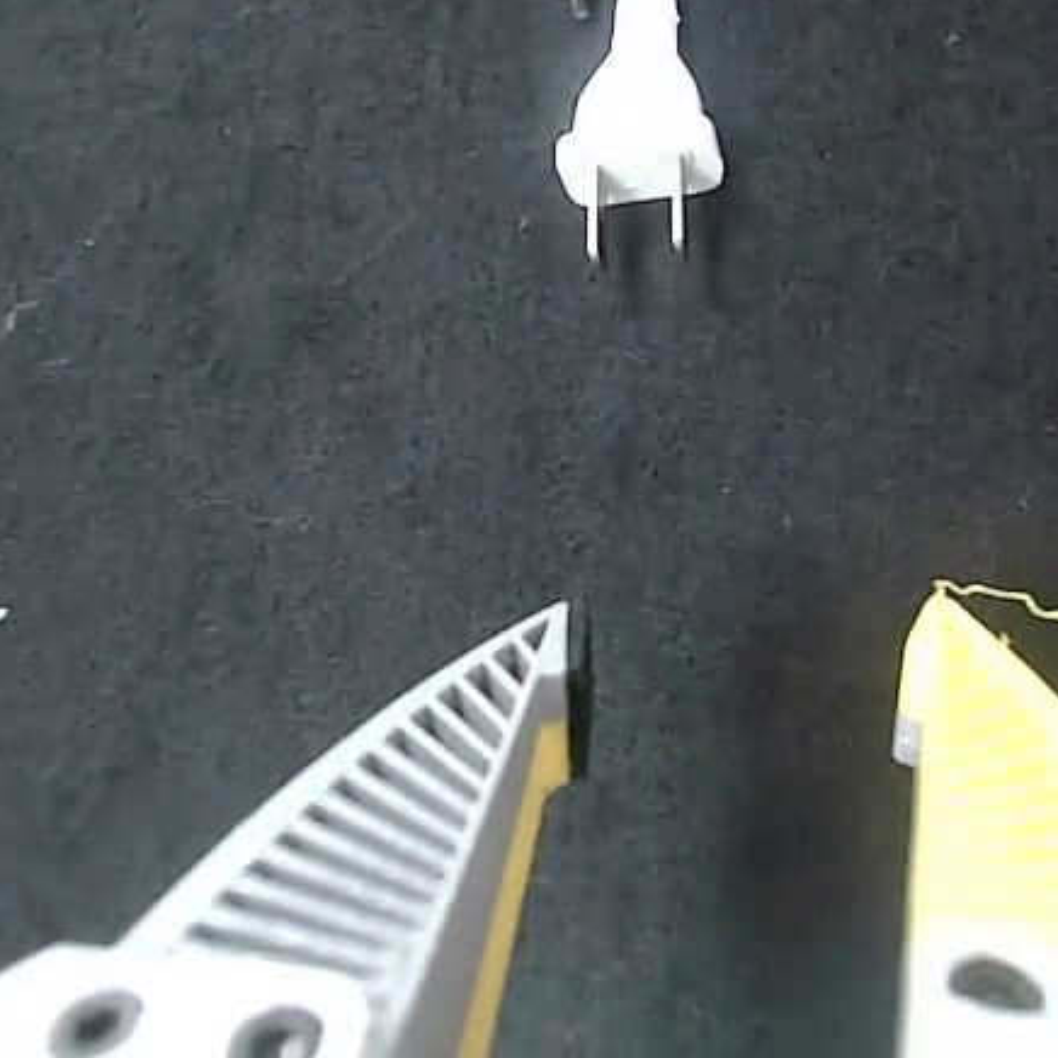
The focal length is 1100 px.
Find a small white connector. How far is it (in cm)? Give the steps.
Position in the image: (639, 141)
Edges: (558, 138), (701, 99)
Size in the image = √((701 - 558)² + (138 - 99)²) = 148 px
Real size ≈ 2.2 cm
Depth = focal length × real size / size in the image = 1100 × 2.2 / 148 = 16.4 cm
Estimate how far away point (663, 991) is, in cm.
14.2
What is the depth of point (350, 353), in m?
0.17
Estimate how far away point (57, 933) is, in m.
0.16
